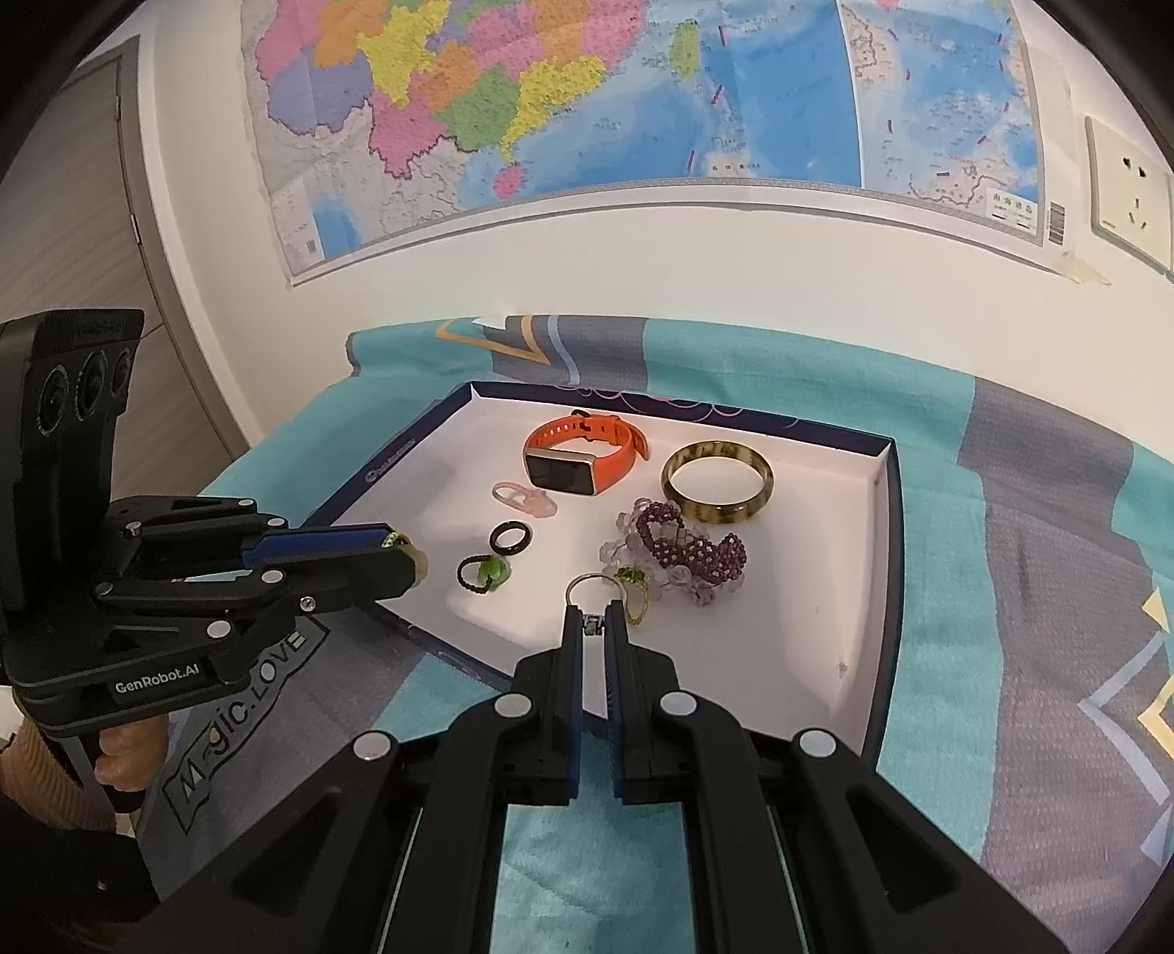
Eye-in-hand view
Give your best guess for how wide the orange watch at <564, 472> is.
69 millimeters

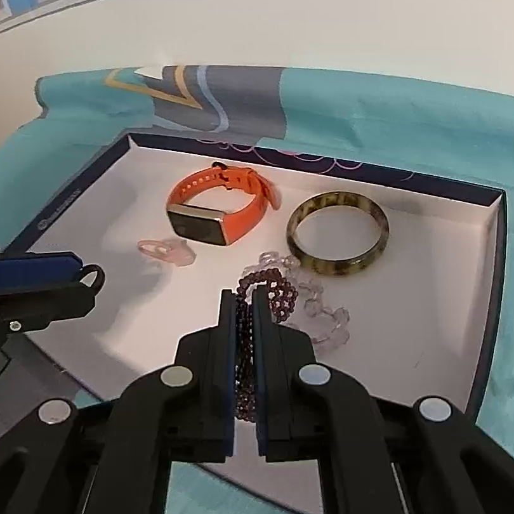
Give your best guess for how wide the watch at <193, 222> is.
67 millimeters

